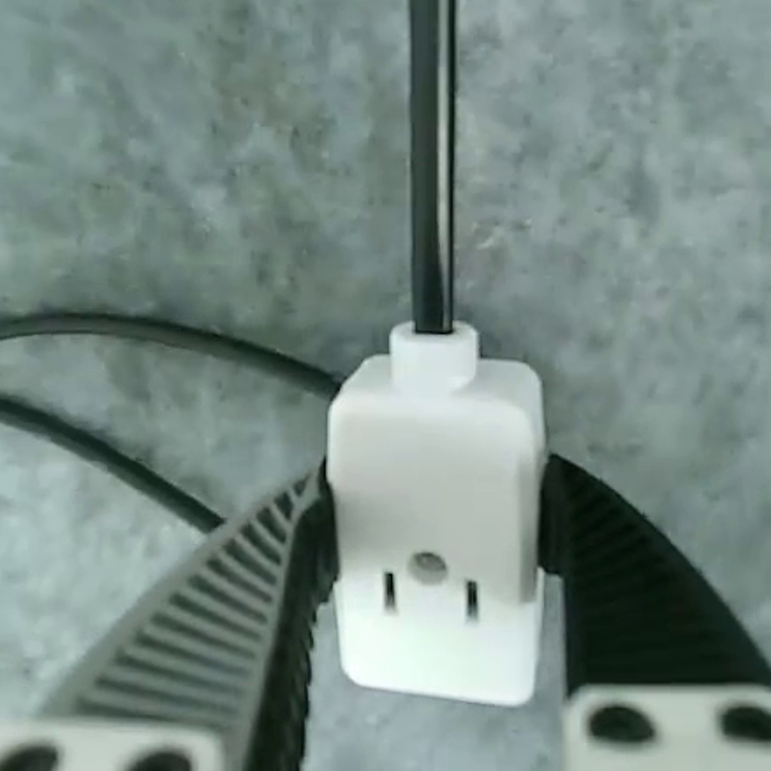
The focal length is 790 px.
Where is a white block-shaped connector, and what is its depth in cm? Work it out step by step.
Position in the image: (435, 426)
Edges: (337, 511), (538, 516)
Size in pixels = sqrt((538 - 337)**2 + (516 - 511)**2) = 201 px
Physical size ~ 2.9 cm
Distance = focal length * physical size / size in pixels = 790 * 2.9 / 201 = 11.4 cm
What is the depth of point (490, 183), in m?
0.133
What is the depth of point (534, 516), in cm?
11.3
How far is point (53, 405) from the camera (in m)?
0.155
